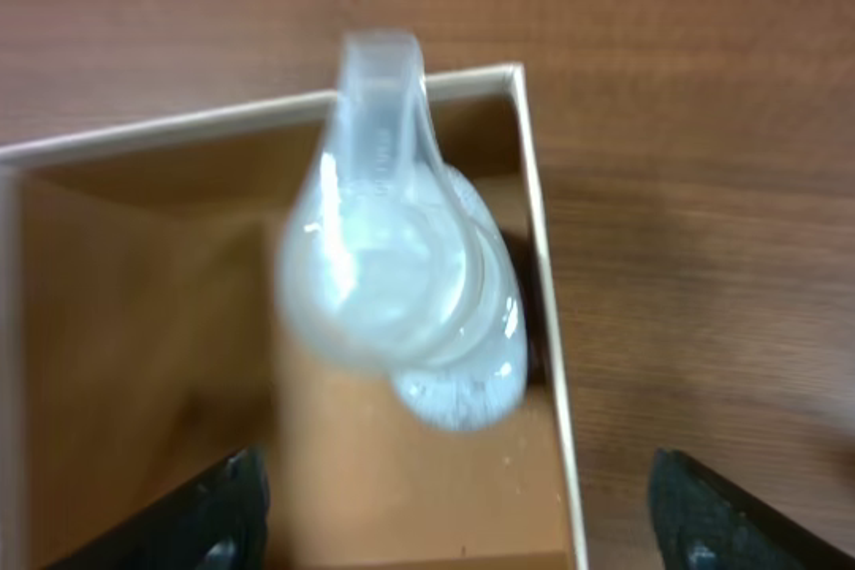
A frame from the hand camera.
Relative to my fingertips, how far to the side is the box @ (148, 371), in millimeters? Left by 145mm.
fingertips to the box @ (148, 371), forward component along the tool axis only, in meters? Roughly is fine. ~0.12m.
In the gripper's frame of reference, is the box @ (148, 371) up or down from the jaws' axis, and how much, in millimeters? Down by 59mm.
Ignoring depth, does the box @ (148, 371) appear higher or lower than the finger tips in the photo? Higher.
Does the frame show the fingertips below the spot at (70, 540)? No.
